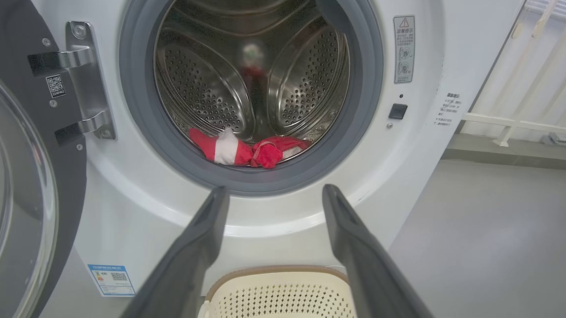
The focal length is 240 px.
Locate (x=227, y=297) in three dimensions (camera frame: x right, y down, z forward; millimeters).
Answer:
(-104, 261, 446)

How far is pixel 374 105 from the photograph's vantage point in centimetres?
33.1

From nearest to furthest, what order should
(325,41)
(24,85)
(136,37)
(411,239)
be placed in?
(24,85)
(136,37)
(325,41)
(411,239)

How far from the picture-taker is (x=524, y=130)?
4.754ft

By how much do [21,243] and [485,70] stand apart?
0.514 metres

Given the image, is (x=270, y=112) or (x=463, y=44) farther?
(x=270, y=112)

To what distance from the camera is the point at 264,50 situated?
1.829ft

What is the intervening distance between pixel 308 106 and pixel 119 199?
18.94 inches

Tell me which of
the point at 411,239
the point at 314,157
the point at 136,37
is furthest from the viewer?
the point at 411,239

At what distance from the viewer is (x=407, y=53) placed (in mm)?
299

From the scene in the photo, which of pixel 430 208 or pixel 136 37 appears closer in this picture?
pixel 136 37

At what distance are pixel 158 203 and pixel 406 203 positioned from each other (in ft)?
1.350

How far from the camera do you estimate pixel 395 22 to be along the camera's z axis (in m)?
0.277

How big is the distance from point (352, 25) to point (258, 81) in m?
0.355

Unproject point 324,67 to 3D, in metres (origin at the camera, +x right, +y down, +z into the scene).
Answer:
(0.103, -0.227, 0.592)

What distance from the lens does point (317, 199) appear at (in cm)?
41.5

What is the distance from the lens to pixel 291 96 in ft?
2.072

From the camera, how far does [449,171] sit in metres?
1.174

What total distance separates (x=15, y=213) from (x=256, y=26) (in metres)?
0.511

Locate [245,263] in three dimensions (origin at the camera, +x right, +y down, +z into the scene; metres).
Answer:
(-0.071, 0.198, 0.454)

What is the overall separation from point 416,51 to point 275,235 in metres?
0.349

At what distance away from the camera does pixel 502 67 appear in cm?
125.8

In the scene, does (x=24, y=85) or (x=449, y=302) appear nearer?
(x=24, y=85)
